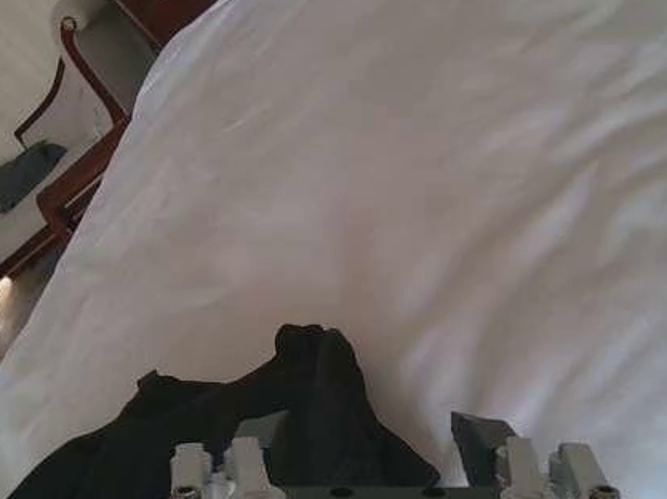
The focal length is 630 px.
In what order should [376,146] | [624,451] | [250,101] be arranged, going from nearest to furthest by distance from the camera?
[624,451] → [376,146] → [250,101]

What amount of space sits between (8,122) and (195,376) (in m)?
3.721

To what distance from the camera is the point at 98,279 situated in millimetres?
651

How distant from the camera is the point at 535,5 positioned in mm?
432

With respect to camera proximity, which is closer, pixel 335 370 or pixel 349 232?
pixel 335 370

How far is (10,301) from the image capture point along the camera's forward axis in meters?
3.794

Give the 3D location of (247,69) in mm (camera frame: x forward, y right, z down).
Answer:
(821, -110, -229)

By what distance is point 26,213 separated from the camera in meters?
3.215

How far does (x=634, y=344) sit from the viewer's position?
0.752 feet

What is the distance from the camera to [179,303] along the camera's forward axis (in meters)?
0.478

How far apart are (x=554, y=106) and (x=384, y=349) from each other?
0.549 ft

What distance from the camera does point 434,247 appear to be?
0.337 m

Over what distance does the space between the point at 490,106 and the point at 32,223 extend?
322.2 cm

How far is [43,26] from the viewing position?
10.782 feet

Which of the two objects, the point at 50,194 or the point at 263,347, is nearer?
the point at 263,347

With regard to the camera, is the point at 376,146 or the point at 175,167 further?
the point at 175,167

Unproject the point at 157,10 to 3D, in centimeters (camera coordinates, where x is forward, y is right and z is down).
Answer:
(280.8, -76.5, -104.0)

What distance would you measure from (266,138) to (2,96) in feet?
11.368

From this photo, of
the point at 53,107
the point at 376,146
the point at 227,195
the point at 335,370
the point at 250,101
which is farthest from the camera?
the point at 53,107

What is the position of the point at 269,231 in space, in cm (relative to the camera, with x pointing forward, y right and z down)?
(46.6, -4.7, -1.3)

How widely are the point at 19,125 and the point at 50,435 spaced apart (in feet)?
11.774

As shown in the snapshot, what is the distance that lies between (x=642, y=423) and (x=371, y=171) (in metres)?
0.258

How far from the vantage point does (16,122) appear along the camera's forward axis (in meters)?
3.589
